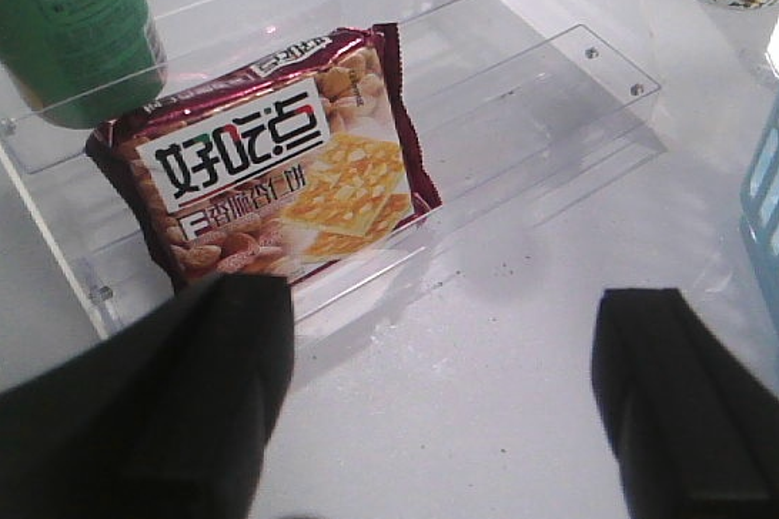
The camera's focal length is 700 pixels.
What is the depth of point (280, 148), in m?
0.322
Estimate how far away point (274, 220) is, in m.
0.341
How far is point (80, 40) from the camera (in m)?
0.287
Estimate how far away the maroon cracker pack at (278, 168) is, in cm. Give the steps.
Physical size ≈ 13.7 cm
Opposite edges: (142, 225), (407, 116)
Size in pixels = √((407 − 142)² + (225 − 116)²) = 287 px
Distance = focal length × physical size ÷ size in pixels = 700 × 13.7 ÷ 287 = 33.4 cm
